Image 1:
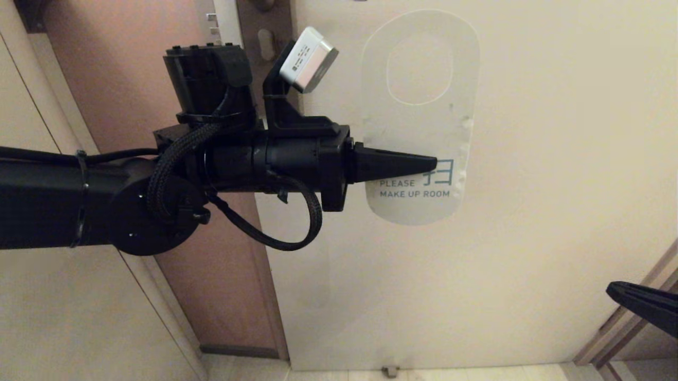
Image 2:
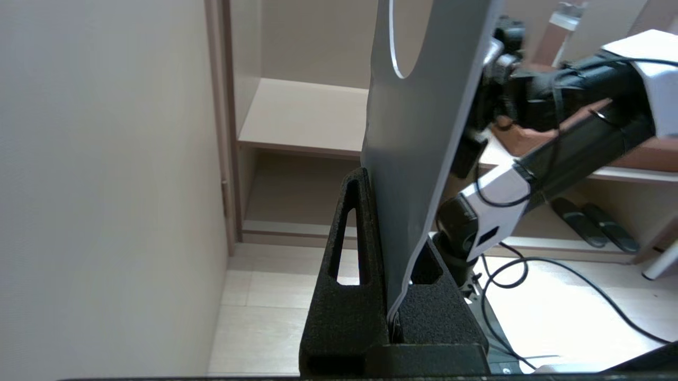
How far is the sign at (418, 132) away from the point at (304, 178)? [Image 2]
138.8 centimeters

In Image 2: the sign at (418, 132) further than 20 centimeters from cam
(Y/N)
N

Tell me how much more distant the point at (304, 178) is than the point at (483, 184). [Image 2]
94.2 centimeters

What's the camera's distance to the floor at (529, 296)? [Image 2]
117.7 centimeters

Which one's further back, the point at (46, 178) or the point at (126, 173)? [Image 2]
the point at (126, 173)

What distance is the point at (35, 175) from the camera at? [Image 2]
26.0 centimeters

